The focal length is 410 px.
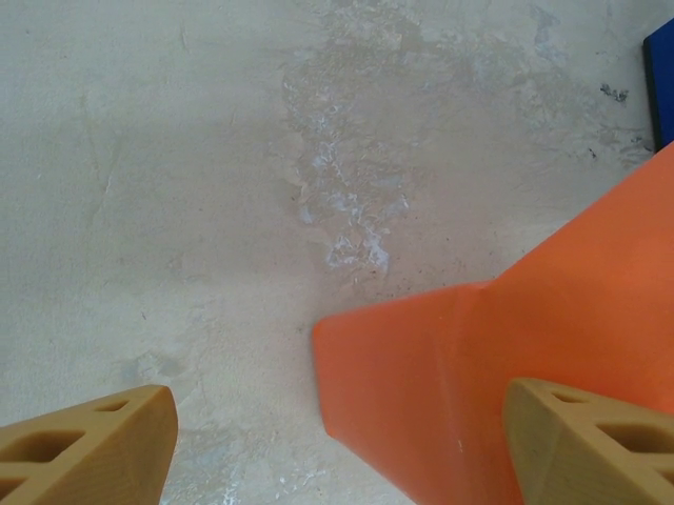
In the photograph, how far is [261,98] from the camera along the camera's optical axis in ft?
0.898

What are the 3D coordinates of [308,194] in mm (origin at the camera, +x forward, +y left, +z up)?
(266, 16, 36)

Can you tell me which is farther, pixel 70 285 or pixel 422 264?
pixel 422 264

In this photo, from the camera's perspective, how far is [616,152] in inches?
13.67

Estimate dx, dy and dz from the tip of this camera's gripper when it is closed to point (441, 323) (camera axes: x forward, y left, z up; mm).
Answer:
(25, -31, 13)

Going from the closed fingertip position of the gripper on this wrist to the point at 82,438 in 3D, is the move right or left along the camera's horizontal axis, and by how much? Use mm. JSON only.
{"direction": "left", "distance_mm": 43}

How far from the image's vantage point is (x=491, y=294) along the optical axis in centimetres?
10.5

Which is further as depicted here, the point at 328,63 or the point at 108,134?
the point at 328,63

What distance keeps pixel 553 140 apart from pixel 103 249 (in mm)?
336

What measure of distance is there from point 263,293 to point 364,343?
9.2 centimetres

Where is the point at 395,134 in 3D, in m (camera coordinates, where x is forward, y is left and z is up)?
(0.294, -0.045, 0.083)

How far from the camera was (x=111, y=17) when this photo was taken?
26.0cm

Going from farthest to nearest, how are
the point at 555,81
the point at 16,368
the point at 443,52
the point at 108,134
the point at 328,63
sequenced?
the point at 555,81 → the point at 443,52 → the point at 328,63 → the point at 108,134 → the point at 16,368

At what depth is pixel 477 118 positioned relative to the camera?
1.040 ft

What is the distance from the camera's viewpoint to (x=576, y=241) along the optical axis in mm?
90

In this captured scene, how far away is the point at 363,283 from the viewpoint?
0.856ft

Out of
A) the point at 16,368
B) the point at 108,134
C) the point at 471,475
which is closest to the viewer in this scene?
the point at 471,475

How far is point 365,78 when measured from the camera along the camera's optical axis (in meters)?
0.299

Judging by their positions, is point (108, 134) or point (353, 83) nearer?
point (108, 134)

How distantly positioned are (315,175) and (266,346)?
0.113m

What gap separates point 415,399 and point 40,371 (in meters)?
0.189

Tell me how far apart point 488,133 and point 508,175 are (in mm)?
36

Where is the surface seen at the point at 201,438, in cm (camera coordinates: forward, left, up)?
(21.7, 7.0, -10.0)

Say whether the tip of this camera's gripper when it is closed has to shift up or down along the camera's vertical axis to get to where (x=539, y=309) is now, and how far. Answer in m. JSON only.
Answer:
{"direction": "up", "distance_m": 0.020}

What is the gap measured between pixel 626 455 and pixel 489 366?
0.045 metres

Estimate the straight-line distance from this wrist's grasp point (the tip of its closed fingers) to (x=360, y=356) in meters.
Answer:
0.083

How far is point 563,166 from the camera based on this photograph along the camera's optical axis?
328 millimetres
